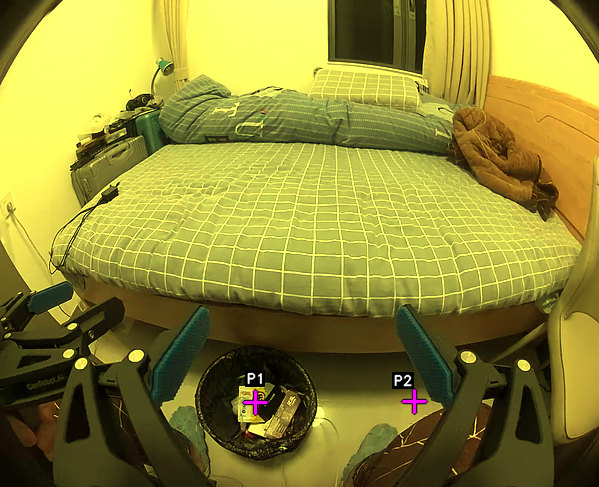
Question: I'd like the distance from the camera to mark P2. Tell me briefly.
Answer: About 567 mm.

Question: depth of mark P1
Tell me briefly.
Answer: Maybe 501 mm.

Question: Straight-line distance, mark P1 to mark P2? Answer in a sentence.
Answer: They're about 507 mm apart.

